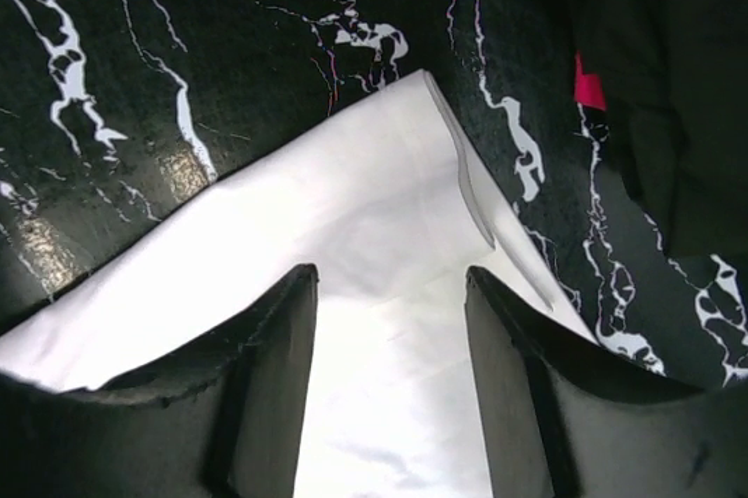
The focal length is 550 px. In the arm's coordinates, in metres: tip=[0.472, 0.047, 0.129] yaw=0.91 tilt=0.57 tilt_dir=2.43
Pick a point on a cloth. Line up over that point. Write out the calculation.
Cloth: pixel (384, 199)
Spot straight below the gripper: (383, 179)
Offset right in the image ~ 0.000 m
Offset up in the image ~ -0.010 m
Image right, in the arm's axes = (cos(yaw), sin(yaw)) = (cos(0.91), sin(0.91)) = (0.614, 0.790)
Image up, in the arm's axes = (-sin(yaw), cos(yaw)) = (-0.790, 0.614)
Move = offset right * image right + offset up * image up = 0.000 * (0.614, 0.790) + (-0.010) * (-0.790, 0.614) = (0.008, -0.006) m
Target = tip + move = (0.472, 0.047) + (0.008, -0.006) = (0.480, 0.041) m
Distance to move = sqrt(0.008**2 + (-0.006)**2) = 0.010 m
Lined up before moving (within 0.02 m)? 0.010 < 0.02, so yes
